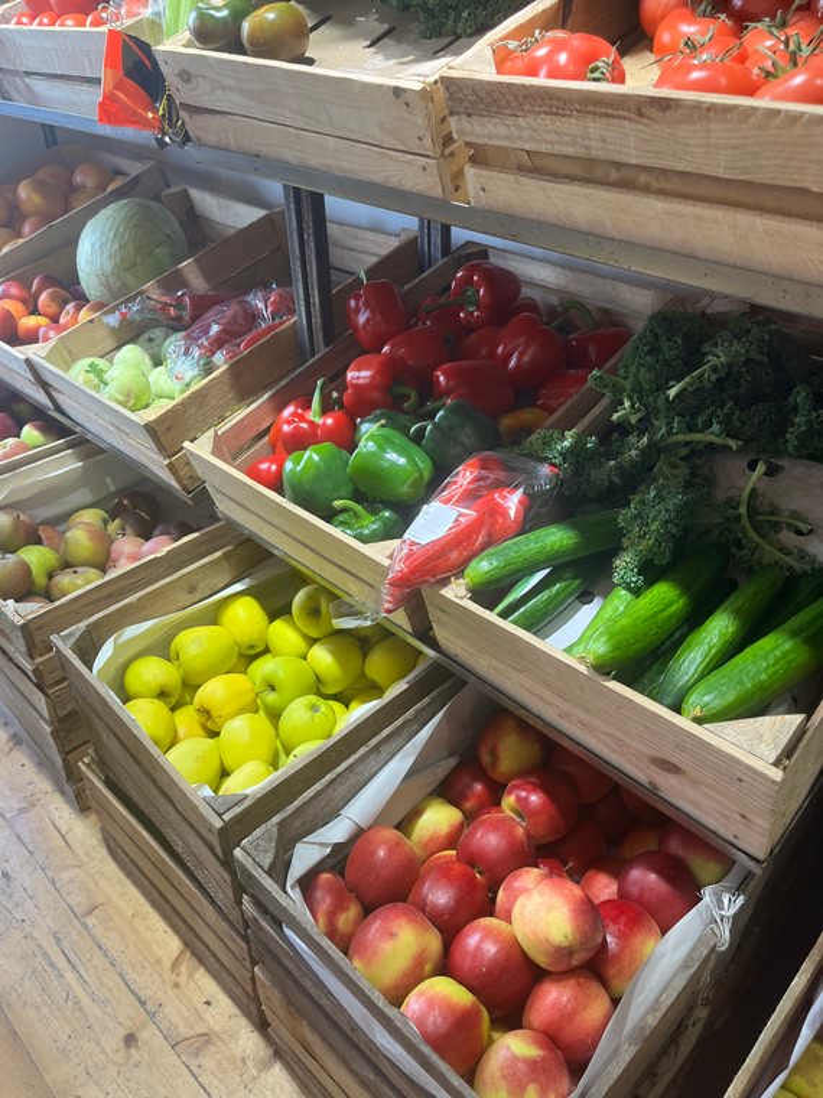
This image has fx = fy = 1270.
From the bunch of curly kale at (683, 429) to the wooden crate at (357, 991) it is 20 inches.
Pixel (650, 507) has a depth from the camera of 39 inches.
Between the red apple at (396, 949) and pixel (521, 389), the one more in the foreground is the red apple at (396, 949).
Measured point to point, the red apple at (396, 949) and pixel (677, 380) are 20 inches apart.
A string stretched from pixel (182, 711) to pixel (650, 507) would measure 22 inches.
Seen from the camera, the wooden crate at (357, 991) lies at a depth of 38 inches.
The z-distance from the camera to the bunch of curly kale at (683, 429) is 40 inches.
Pixel (182, 711) and pixel (677, 380) differ in depth, and the closer of them is pixel (677, 380).
